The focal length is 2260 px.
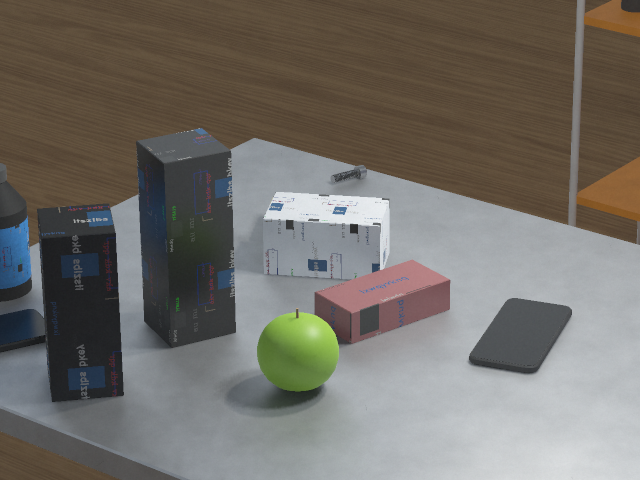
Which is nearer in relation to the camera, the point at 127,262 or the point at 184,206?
the point at 184,206

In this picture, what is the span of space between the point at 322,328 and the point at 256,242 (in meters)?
0.362

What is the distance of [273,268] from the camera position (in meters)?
2.448

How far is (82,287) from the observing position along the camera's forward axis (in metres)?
2.148

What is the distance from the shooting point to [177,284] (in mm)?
2269

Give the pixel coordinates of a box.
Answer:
[81, 301]

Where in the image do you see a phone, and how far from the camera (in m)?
[521,335], 2.296 m

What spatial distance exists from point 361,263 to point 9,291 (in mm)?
377

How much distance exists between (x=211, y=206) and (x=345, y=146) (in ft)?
8.170

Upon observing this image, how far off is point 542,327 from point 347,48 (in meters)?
3.029

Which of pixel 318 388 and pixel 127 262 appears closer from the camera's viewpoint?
pixel 318 388

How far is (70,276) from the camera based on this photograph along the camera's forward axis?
2.141m

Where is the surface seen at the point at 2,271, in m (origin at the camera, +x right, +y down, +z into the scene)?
(-0.335, 0.033, 2.383)

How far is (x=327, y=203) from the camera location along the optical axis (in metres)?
2.461

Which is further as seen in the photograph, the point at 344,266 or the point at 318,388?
the point at 344,266

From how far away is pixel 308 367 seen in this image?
216.9 cm

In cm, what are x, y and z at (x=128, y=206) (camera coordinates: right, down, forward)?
(-22.3, -3.9, 262.4)

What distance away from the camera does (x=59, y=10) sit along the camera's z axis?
5.559 m

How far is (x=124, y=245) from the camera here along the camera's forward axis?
252.5 centimetres
